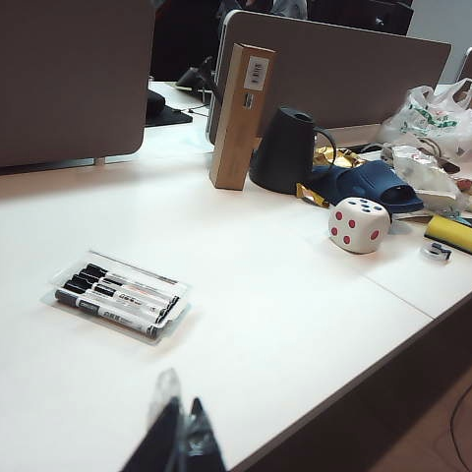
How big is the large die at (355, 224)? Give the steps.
Actual size: about 10.7 cm
Edge pixels: (329, 218), (386, 232)
Size in pixels = sqrt((386 - 329)^2 + (232 - 218)^2) = 59 px
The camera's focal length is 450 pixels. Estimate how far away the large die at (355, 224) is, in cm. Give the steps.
Distance from the camera = focal length * actual size / size in pixels = 450 * 10.7 / 59 = 81.6 cm
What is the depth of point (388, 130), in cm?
148.8
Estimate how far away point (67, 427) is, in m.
0.426
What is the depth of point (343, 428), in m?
1.240
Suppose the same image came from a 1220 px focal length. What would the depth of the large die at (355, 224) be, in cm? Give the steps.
Distance from the camera = focal length * actual size / size in pixels = 1220 * 10.7 / 59 = 221.3 cm
